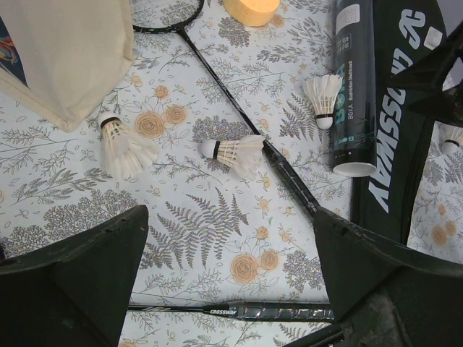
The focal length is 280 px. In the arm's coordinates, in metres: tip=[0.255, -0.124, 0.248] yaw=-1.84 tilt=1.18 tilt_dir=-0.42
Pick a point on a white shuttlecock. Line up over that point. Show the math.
White shuttlecock: pixel (241, 155)
Going straight down, the gripper lands at: (167, 239)
Offset right in the image ≈ 0.082 m
Offset up in the image ≈ 0.108 m
Image right, in the arm's axes = (cos(yaw), sin(yaw)) = (cos(-1.84), sin(-1.84)) = (-0.266, -0.964)
Image up, in the arm's axes = (-sin(yaw), cos(yaw)) = (0.964, -0.266)
Move = offset right × image right + offset up × image up = 0.082 × (-0.266, -0.964) + 0.108 × (0.964, -0.266) = (0.082, -0.108) m
New position = tip + move = (0.255, -0.124) + (0.082, -0.108) = (0.337, -0.232) m
Distance to move = √(0.082² + (-0.108)²) = 0.136 m
Lined up already (within 0.02 m)? 0.136 ≥ 0.02, so no
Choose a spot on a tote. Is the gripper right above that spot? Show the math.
Tote: pixel (66, 53)
Going straight down, the gripper lands at: (167, 239)
Offset right in the image ≈ -0.128 m
Offset up in the image ≈ 0.175 m
Image right, in the arm's axes = (cos(yaw), sin(yaw)) = (cos(-1.84), sin(-1.84)) = (-0.266, -0.964)
Image up, in the arm's axes = (-sin(yaw), cos(yaw)) = (0.964, -0.266)
Move = offset right × image right + offset up × image up = -0.128 × (-0.266, -0.964) + 0.175 × (0.964, -0.266) = (0.203, 0.077) m
New position = tip + move = (0.255, -0.124) + (0.203, 0.077) = (0.458, -0.047) m
Distance to move = √(0.203² + 0.077²) = 0.217 m
Lined up (within 0.02 m)? 0.217 ≥ 0.02, so no
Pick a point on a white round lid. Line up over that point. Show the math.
White round lid: pixel (348, 169)
Going straight down, the gripper lands at: (167, 239)
Offset right in the image ≈ 0.282 m
Offset up in the image ≈ 0.119 m
Image right, in the arm's axes = (cos(yaw), sin(yaw)) = (cos(-1.84), sin(-1.84)) = (-0.266, -0.964)
Image up, in the arm's axes = (-sin(yaw), cos(yaw)) = (0.964, -0.266)
Move = offset right × image right + offset up × image up = 0.282 × (-0.266, -0.964) + 0.119 × (0.964, -0.266) = (0.040, -0.304) m
New position = tip + move = (0.255, -0.124) + (0.040, -0.304) = (0.295, -0.428) m
Distance to move = √(0.040² + (-0.304)²) = 0.307 m
Lined up already (within 0.02 m)? 0.307 ≥ 0.02, so no
